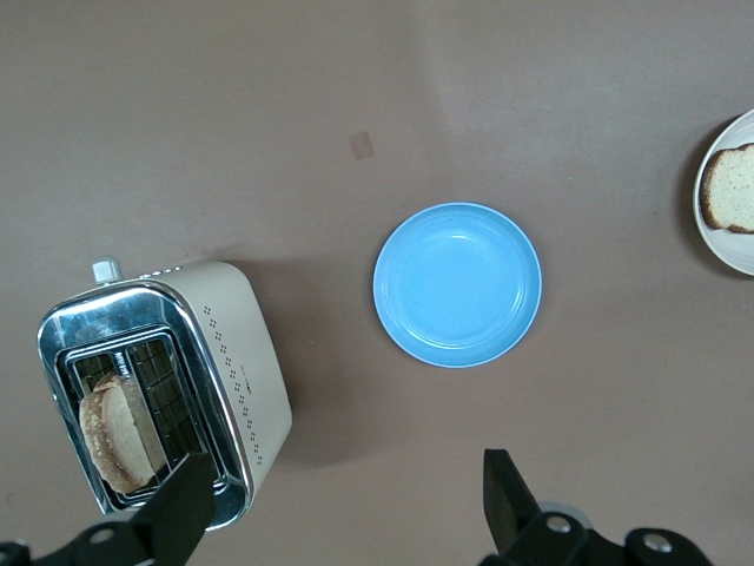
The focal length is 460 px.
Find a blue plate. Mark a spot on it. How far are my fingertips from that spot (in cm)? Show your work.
Where the fingertips would meet: pixel (352, 460), depth ≈ 16.4 cm
Blue plate: pixel (456, 271), depth ≈ 55.6 cm
Forward = object depth − fingertip depth = 55.6 − 16.4 = 39.2 cm
Right of the fingertips ≈ 10.2 cm
Down from the fingertips ≈ -8.2 cm
Total distance = √(forward² + right² + down²) = √(39.2² + 10.2² + (-8.2)²) = 41.3 cm
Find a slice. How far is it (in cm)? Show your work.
Pixel: (728, 171)
Edges: (727, 150), (727, 229)
Size in the image = 229 − 150 = 79 px
Actual size ≈ 9.0 cm
Distance = focal length × actual size ÷ size in the image = 460 × 9.0 ÷ 79 = 52.4 cm
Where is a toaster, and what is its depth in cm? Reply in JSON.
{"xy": [182, 330], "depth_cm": 40.0}
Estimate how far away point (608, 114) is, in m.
0.529
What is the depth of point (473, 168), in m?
0.544
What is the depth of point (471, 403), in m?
0.590
